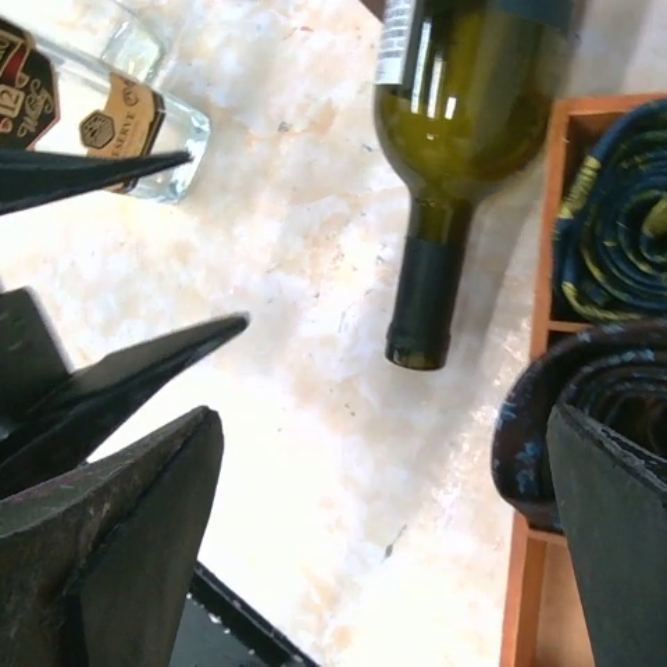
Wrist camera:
Relative to the labelled wine bottle at (471,52), is the camera's pointing error a rightward one?
No.
To blur out the labelled wine bottle at (471,52) for privacy, which half of the image should I blur, left or right?
Right.
